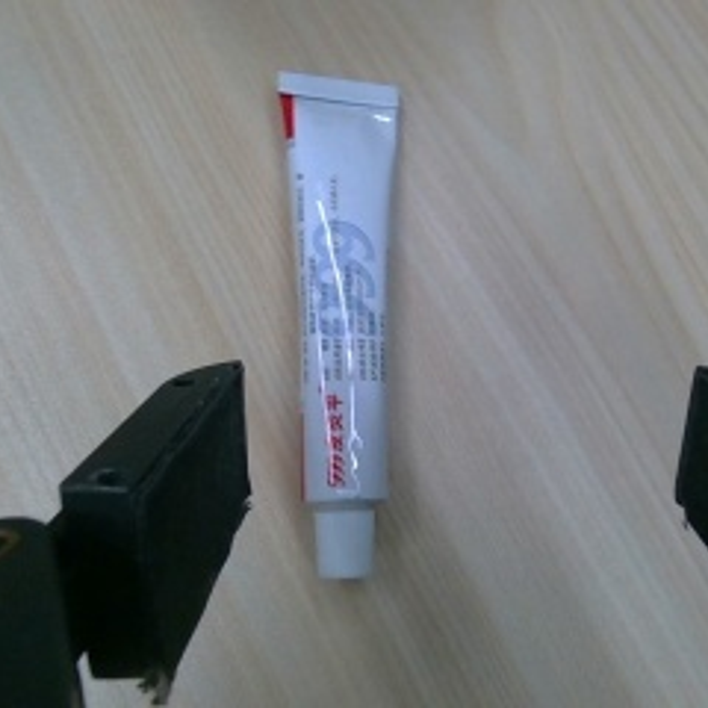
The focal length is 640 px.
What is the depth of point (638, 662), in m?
0.174
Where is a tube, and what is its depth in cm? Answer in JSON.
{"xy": [337, 110], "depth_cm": 17.8}
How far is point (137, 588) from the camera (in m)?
0.067
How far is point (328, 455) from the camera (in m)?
0.151
